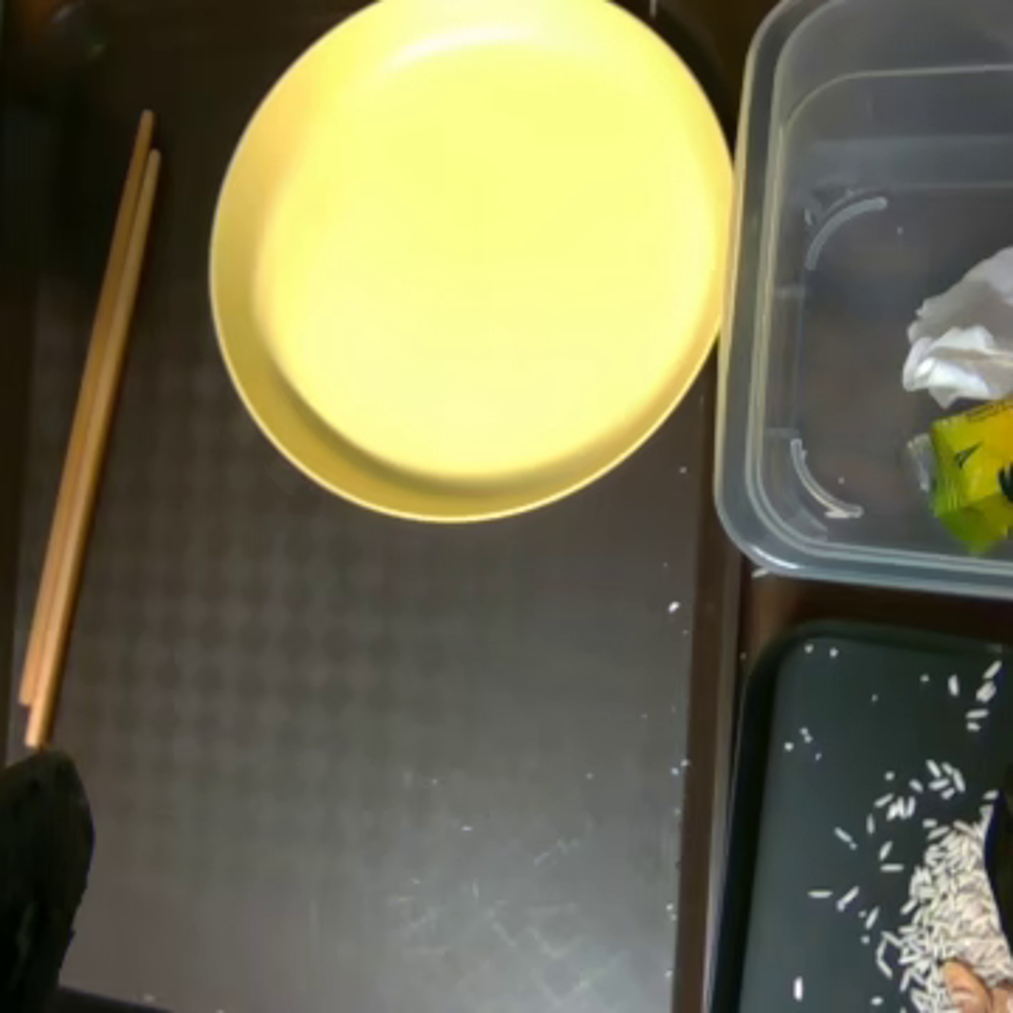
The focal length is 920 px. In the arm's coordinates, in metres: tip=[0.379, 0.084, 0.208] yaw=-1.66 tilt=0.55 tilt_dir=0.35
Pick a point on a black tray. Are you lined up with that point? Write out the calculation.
Black tray: pixel (837, 687)
Spot straight below the gripper: (692, 649)
Gap right in the image ≈ 0.045 m
Gap up in the image ≈ -0.010 m
Image right, in the arm's axes = (cos(yaw), sin(yaw)) = (cos(-1.66), sin(-1.66)) = (-0.089, -0.996)
Image up, in the arm's axes = (-sin(yaw), cos(yaw)) = (0.996, -0.089)
Move = gap right × image right + gap up × image up = 0.045 × (-0.089, -0.996) + (-0.010) × (0.996, -0.089) = (-0.014, -0.044) m
Target = tip + move = (0.379, 0.084) + (-0.014, -0.044) = (0.365, 0.040) m
Length of the move = √((-0.014)² + (-0.044)²) = 0.046 m
Lined up (within 0.02 m)? 0.046 ≥ 0.02, so no
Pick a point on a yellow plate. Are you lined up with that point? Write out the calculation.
Yellow plate: pixel (468, 240)
Spot straight below the gripper: (692, 649)
Gap right in the image ≈ -0.078 m
Gap up in the image ≈ 0.143 m
Image right, in the arm's axes = (cos(yaw), sin(yaw)) = (cos(-1.66), sin(-1.66)) = (-0.089, -0.996)
Image up, in the arm's axes = (-sin(yaw), cos(yaw)) = (0.996, -0.089)
Move = gap right × image right + gap up × image up = -0.078 × (-0.089, -0.996) + 0.143 × (0.996, -0.089) = (0.149, 0.065) m
Target = tip + move = (0.379, 0.084) + (0.149, 0.065) = (0.528, 0.149) m
Length of the move = √(0.149² + 0.065²) = 0.163 m
Lined up (within 0.02 m)? 0.163 ≥ 0.02, so no
